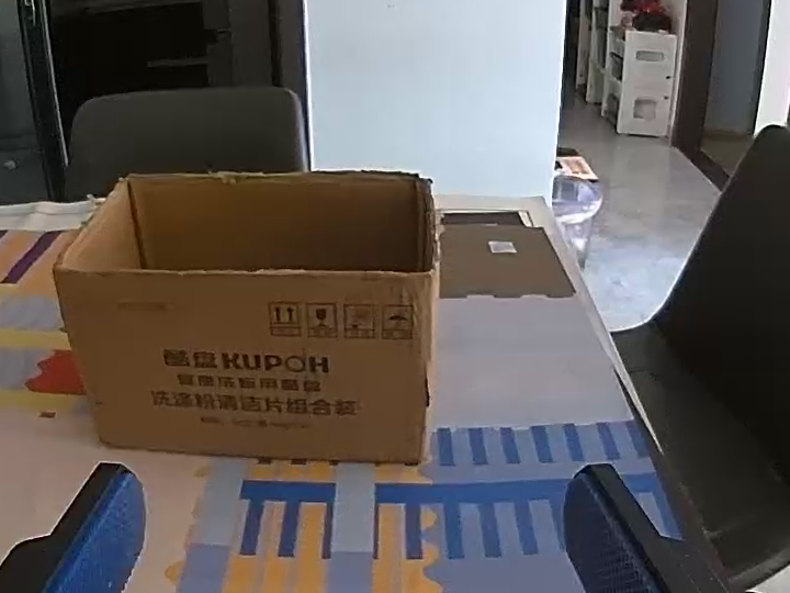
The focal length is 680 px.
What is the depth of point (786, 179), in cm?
73.6
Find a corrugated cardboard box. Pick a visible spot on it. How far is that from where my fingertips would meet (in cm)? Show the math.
Where the fingertips would meet: at (360, 472), depth ≈ 12.9 cm
Corrugated cardboard box: at (252, 316), depth ≈ 38.9 cm
Forward = object depth - fingertip depth = 38.9 - 12.9 = 26.0 cm
Right of the fingertips ≈ -6.0 cm
Down from the fingertips ≈ -1.9 cm
Straight-line distance = √(forward² + right² + down²) = √(26.0² + (-6.0)² + (-1.9)²) = 26.8 cm
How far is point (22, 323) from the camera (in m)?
0.612
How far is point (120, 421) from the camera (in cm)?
44.6
